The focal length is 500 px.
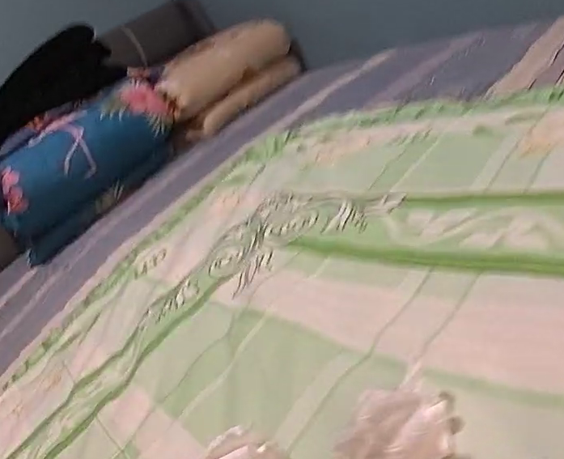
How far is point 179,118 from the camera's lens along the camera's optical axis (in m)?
1.68

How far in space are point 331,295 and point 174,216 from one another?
52.0 centimetres

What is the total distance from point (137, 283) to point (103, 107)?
3.261 ft

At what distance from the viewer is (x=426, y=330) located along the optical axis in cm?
31.8

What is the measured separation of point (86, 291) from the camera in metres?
0.96

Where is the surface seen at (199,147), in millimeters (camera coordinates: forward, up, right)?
(1641, 277, -280)

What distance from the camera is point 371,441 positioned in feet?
0.69

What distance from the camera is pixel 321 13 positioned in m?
1.86

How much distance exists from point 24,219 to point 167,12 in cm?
137.8

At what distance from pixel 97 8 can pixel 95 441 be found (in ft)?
7.41

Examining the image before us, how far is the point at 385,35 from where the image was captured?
1.74 meters

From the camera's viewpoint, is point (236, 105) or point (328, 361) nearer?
point (328, 361)

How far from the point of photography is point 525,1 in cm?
129.2

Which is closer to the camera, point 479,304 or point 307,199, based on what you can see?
point 479,304

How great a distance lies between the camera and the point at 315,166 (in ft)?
2.37

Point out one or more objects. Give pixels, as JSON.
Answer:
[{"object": "lilac sheet", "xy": [316, 84]}]

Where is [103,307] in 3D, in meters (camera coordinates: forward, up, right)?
(0.703, -0.101, -0.268)

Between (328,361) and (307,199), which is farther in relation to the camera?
(307,199)
